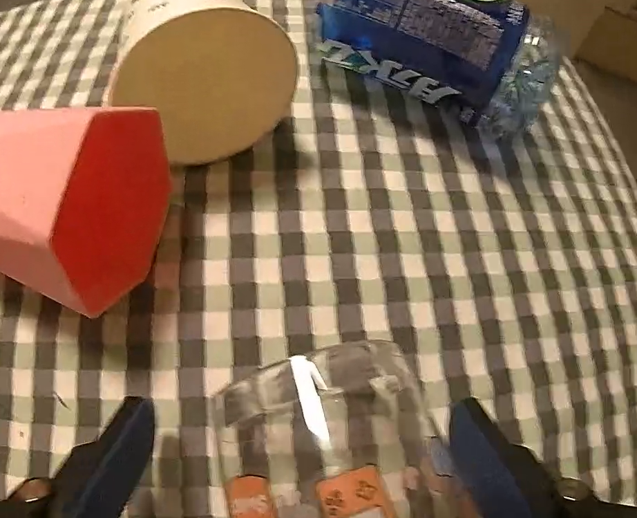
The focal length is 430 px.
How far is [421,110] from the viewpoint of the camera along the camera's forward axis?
0.205 m

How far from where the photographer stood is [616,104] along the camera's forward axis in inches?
44.70

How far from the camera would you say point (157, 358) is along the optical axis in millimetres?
136

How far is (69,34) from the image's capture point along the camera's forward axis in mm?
206

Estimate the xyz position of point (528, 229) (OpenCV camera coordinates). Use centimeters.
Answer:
(9.8, -1.5, 18.2)

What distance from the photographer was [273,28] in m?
0.131

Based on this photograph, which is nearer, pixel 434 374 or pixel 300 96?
pixel 434 374

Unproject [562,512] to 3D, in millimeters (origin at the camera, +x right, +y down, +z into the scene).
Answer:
(48, 47, 61)

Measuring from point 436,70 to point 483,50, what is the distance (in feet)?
0.076

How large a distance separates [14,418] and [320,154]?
0.164 metres

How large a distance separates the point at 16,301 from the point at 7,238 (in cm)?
5.8

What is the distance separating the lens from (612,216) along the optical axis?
19.6 centimetres

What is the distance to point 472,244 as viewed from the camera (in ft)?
0.569

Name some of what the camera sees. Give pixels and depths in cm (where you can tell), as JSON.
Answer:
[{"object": "checked tablecloth", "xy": [386, 259], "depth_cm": 16.4}, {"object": "blue plastic bottle", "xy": [441, 37], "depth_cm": 15.9}, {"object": "white paper cup", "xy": [206, 65], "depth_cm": 13.2}, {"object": "pink faceted cup", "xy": [48, 203], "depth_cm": 9.0}, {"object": "clear glass cup", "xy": [352, 514]}]

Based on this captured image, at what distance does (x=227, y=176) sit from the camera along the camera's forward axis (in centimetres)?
17.2

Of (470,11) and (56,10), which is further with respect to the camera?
(56,10)

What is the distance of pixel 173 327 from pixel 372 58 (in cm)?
14.3

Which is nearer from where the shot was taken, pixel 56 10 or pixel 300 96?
pixel 300 96
